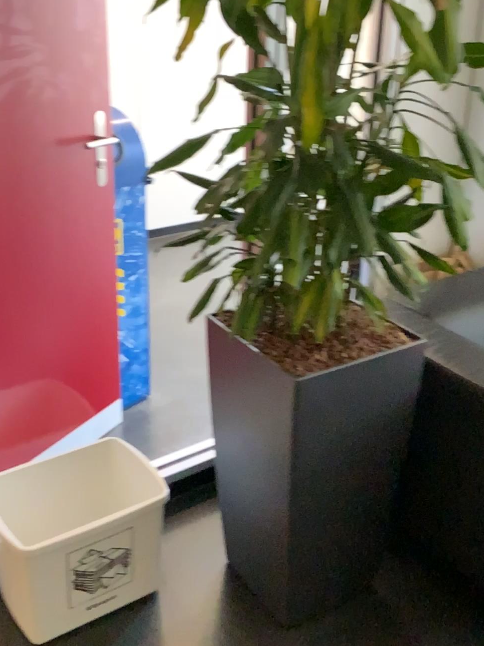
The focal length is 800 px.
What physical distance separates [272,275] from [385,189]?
11.3 inches

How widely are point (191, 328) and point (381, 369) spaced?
1.74 meters

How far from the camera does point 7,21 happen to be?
6.69 feet

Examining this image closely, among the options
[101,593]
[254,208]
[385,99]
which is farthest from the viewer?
[101,593]

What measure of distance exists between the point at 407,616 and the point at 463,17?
5.90 ft

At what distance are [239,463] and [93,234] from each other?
102 cm

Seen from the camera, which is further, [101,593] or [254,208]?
[101,593]

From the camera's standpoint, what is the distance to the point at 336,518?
202 centimetres

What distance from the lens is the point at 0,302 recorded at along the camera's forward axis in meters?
2.29

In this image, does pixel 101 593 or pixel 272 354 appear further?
pixel 101 593

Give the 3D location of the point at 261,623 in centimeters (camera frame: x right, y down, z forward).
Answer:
(5, 76, 208)

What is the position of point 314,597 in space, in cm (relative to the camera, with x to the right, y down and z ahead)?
(18, 70, 208)

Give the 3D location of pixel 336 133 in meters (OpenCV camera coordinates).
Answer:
(0.19, -0.38, 1.57)

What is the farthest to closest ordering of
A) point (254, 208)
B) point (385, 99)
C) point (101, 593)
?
1. point (101, 593)
2. point (385, 99)
3. point (254, 208)

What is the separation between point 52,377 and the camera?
2.59 m

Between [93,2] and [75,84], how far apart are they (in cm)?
24

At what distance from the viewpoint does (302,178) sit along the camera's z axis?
5.03ft

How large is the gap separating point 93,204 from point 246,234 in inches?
44.4

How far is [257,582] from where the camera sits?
2065 mm

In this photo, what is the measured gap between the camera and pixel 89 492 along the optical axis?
2247 mm

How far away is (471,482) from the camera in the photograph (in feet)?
6.47

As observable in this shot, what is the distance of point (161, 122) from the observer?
177 inches
